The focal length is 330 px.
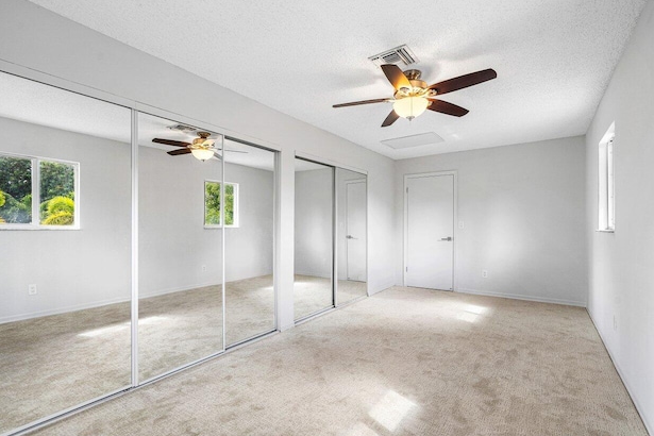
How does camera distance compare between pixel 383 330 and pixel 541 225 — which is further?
pixel 541 225

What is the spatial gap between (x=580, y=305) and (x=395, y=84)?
458cm

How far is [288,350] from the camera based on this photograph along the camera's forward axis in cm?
321

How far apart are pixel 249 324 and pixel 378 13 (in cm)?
309

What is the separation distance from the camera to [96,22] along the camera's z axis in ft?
7.01

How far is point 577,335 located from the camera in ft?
12.0

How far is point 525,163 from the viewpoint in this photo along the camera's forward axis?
534cm

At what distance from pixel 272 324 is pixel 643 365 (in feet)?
10.2

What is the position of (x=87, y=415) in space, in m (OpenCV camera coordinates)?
(-1.53, 1.26, 2.08)

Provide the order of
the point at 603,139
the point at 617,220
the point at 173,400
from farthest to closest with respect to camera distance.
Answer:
the point at 603,139
the point at 617,220
the point at 173,400

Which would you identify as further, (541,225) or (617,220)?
(541,225)

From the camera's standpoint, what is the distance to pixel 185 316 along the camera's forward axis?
3.02 meters

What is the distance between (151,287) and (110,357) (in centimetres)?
57

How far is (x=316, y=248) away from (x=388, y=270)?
2.19 metres

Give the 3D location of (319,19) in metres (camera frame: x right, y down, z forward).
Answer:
(-0.05, -1.28, 2.15)

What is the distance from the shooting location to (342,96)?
11.1 feet

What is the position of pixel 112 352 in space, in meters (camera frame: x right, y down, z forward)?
(-1.61, 1.01, 2.44)

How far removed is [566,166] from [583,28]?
3.40 meters

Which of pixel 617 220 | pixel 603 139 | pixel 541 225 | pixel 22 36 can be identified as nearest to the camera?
pixel 22 36

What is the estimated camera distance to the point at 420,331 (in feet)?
12.4

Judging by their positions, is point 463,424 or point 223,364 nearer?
point 463,424

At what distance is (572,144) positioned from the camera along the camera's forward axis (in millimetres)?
4998

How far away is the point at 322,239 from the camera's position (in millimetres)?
4699
